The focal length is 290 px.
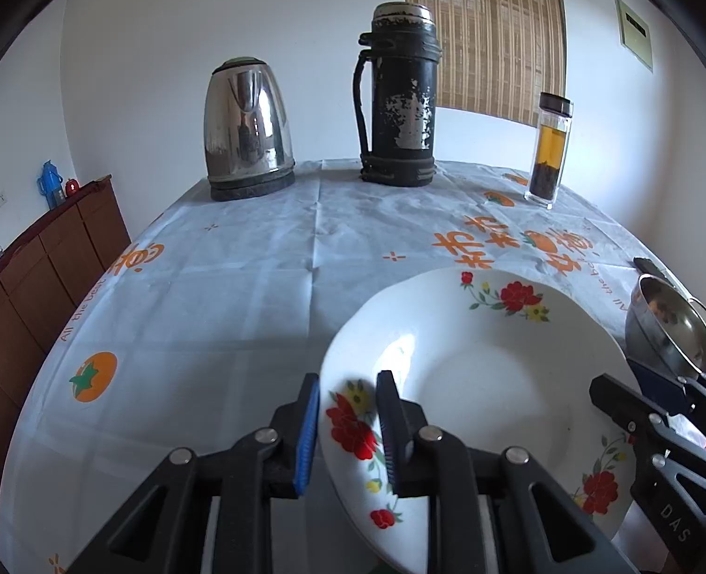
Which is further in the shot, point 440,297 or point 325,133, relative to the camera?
point 325,133

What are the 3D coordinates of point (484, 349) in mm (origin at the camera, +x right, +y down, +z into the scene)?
(79, 36, 155)

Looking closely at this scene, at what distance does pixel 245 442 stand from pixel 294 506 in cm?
6.8

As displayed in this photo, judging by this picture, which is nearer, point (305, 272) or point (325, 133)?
point (305, 272)

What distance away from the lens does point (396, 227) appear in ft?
1.05

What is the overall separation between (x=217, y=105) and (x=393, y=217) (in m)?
0.33

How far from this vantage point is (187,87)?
120.9cm

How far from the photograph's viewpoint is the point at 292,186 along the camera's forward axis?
0.46 meters

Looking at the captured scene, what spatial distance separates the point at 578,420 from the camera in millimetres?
113

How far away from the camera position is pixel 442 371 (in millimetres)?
147

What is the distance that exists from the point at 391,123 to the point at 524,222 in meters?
0.25

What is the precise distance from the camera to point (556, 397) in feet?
0.41

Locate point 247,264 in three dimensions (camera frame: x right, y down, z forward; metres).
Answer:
(-0.102, -0.023, 0.265)

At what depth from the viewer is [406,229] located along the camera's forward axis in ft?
1.04

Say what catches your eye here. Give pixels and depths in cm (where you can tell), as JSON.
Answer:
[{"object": "steel kettle", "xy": [247, 137], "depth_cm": 38.7}, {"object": "wooden cabinet", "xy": [44, 277]}, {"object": "black thermos", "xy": [397, 97], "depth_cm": 36.4}, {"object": "glass tea bottle", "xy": [549, 152]}]

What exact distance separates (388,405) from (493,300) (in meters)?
0.11

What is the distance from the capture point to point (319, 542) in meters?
0.09

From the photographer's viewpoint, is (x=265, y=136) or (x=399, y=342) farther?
(x=265, y=136)
